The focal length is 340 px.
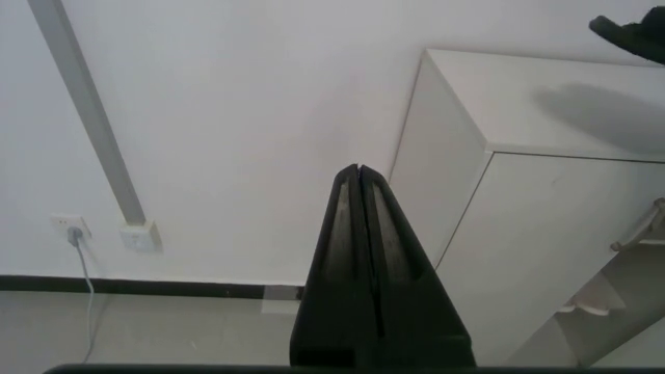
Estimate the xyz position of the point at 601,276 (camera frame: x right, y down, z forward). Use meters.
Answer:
(0.591, 0.190, 0.737)

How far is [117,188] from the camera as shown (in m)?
0.685

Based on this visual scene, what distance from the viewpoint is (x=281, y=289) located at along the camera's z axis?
963mm

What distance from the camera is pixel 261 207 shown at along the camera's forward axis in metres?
0.752

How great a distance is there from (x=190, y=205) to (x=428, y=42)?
1.871 ft

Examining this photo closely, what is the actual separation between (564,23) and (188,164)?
0.684 meters

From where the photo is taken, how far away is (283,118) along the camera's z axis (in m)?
0.608

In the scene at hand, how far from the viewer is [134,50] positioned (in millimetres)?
526

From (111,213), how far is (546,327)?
1089 millimetres

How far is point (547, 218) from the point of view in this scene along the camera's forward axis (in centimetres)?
37.9

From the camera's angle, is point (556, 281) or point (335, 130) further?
point (335, 130)

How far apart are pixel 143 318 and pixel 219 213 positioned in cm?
42.6

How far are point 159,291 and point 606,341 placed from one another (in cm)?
110.1

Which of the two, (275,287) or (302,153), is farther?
(275,287)

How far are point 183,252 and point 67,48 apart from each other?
19.99 inches

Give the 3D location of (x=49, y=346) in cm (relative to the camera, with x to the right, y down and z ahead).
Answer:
(-71.2, 39.8, 86.0)

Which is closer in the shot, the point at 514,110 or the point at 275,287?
the point at 514,110

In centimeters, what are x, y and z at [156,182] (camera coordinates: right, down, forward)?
(-35.8, -1.6, 70.0)

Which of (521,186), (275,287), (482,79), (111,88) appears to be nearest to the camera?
(521,186)

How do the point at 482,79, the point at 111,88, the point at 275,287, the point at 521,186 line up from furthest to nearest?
the point at 275,287 → the point at 111,88 → the point at 482,79 → the point at 521,186

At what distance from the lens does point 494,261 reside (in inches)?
16.79

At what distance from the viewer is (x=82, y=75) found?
537 mm

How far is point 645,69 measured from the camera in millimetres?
532
